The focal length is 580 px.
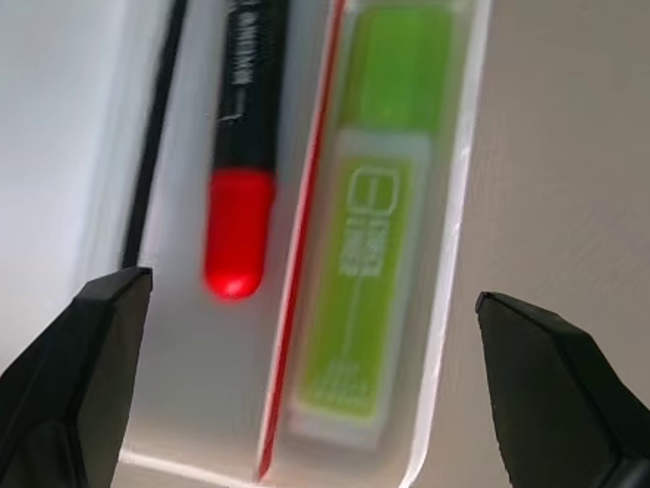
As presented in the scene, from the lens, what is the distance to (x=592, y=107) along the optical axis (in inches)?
6.06

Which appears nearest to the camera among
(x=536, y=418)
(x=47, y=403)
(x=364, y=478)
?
(x=47, y=403)

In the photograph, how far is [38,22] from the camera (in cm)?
14.9

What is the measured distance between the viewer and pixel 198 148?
0.550ft

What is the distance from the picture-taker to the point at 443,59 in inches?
6.07

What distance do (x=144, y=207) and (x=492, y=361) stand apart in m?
0.105

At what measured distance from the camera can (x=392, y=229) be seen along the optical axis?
14.7cm

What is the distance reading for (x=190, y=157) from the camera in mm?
168

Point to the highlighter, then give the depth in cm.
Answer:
(371, 276), 14.5 cm

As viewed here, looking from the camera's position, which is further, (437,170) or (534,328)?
(437,170)

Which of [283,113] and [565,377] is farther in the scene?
[283,113]

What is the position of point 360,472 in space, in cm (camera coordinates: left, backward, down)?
(-0.8, -13.9, 5.5)

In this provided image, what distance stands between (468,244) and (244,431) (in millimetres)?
75

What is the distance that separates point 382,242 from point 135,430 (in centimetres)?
8.4

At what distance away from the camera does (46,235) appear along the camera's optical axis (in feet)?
0.482

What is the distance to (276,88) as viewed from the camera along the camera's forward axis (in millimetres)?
163

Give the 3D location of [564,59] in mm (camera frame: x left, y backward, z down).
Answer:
(-61, -158, -47)

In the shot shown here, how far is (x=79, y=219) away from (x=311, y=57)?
7.9 cm
